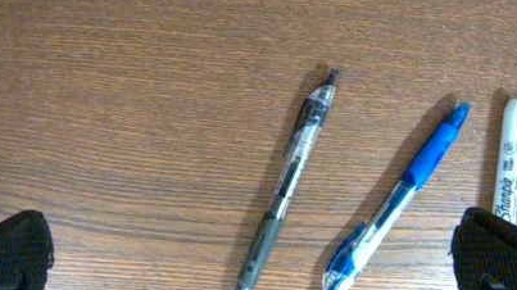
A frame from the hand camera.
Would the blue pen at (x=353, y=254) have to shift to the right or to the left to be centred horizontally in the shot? Left.
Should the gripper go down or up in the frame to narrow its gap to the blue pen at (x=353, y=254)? Down.
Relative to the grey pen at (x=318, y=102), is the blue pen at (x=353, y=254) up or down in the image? Down.
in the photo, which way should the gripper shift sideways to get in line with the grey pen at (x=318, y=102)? Right.
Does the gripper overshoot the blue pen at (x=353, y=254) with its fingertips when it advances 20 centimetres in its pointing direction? Yes.
